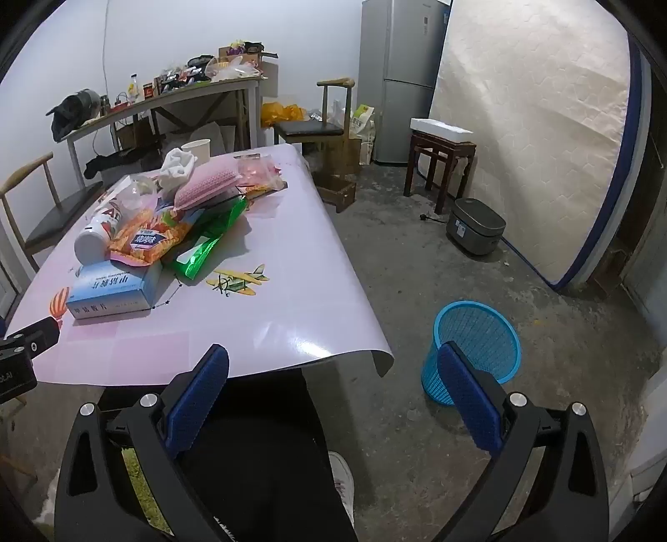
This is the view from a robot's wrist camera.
How much distance separates the camera from the spot at (414, 384)?
[a] 1318 millimetres
[b] 661 millimetres

[b] 661 millimetres

what is distance between the spot at (410, 192) and the spot at (475, 419)
[a] 1670 millimetres
[b] 2606 millimetres
[c] 4066 millimetres

[a] 1670 millimetres

delta depth the spot at (410, 192) vs the spot at (344, 421)?
[a] 976 millimetres
[b] 280 millimetres
[c] 522 millimetres
[d] 1823 millimetres

[a] 976 millimetres

What's the spatial distance between the spot at (317, 148) and the spot at (165, 374)?
[a] 1204 millimetres
[b] 1798 millimetres
[c] 2686 millimetres

[b] 1798 millimetres

Distance from camera: which is greater, the spot at (475, 419) or the spot at (334, 416)?
[a] the spot at (475, 419)
[b] the spot at (334, 416)

[b] the spot at (334, 416)

From where this photo was taken, how far away is the spot at (165, 374)?
[a] 278 millimetres
[b] 173 millimetres

[b] 173 millimetres

So how far away from us is the spot at (317, 148) in this picture?
[a] 2362 millimetres
[b] 1675 millimetres
[c] 3332 millimetres

[b] 1675 millimetres

Kindly provide the distance between the spot at (414, 384) and the spot at (344, 421).
[a] 227 millimetres
[b] 128 millimetres
[c] 72 millimetres

[a] 227 millimetres

